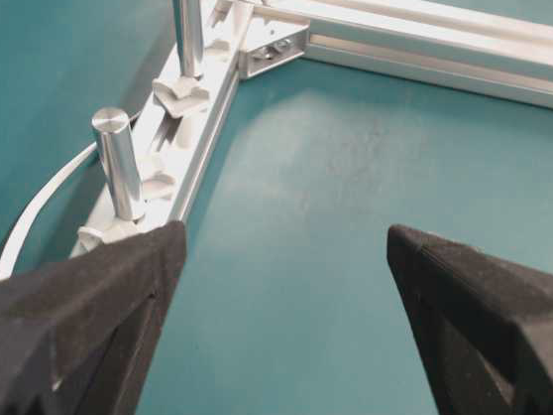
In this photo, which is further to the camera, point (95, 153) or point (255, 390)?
point (95, 153)

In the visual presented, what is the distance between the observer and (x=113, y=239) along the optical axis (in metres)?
0.239

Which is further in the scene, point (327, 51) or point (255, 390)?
point (327, 51)

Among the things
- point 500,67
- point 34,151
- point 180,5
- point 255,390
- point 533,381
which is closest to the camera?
point 533,381

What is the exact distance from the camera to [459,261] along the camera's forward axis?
0.119 m

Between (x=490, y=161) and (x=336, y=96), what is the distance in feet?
0.275

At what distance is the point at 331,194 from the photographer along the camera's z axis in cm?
29.2

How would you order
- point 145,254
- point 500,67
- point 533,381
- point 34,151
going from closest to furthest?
1. point 533,381
2. point 145,254
3. point 34,151
4. point 500,67

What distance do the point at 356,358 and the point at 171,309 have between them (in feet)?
0.248

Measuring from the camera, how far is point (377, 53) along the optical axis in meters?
0.336

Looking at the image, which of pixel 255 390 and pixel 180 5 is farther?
pixel 180 5

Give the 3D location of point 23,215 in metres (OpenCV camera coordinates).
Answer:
(-0.109, 0.004, 0.269)

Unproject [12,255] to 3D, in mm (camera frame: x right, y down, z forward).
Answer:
(-107, 19, 253)

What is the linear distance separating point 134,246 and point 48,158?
18.2 cm

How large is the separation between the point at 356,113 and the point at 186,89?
3.59 inches

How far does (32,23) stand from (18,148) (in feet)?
0.303

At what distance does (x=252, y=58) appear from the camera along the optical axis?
0.319m

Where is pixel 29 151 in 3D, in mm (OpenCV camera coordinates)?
(-116, -26, 294)

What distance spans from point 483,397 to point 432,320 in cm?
2.4

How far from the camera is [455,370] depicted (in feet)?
0.416

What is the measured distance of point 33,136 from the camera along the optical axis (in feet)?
0.983

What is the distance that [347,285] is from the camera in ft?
0.869

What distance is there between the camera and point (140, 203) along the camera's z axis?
24.3 cm
